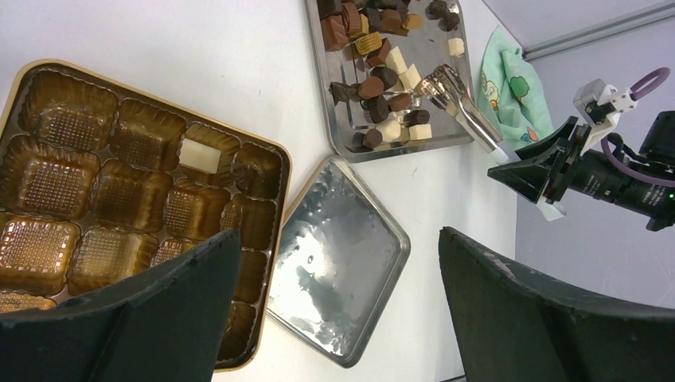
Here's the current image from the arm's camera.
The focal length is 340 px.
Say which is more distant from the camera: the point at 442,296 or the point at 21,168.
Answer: The point at 442,296.
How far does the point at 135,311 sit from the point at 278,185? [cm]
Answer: 22.1cm.
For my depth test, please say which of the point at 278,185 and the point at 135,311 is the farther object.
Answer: The point at 278,185.
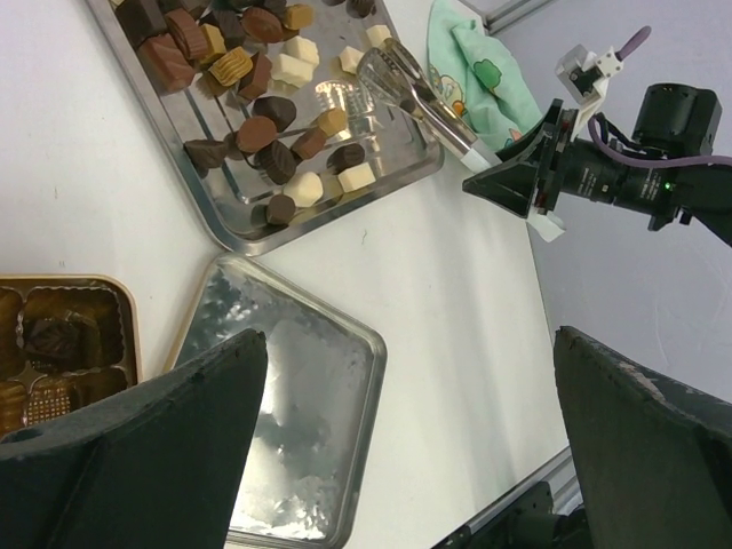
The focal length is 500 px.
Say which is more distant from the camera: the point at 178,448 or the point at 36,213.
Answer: The point at 36,213.
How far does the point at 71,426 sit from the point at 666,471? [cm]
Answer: 9.8cm.
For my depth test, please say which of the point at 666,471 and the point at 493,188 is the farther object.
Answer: The point at 493,188.
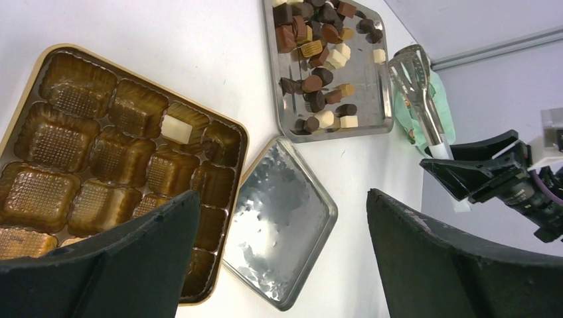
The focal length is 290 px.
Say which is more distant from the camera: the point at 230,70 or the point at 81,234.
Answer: The point at 230,70.
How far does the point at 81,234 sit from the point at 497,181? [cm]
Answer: 48.1cm.
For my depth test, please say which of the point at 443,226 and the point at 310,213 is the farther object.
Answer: The point at 310,213.
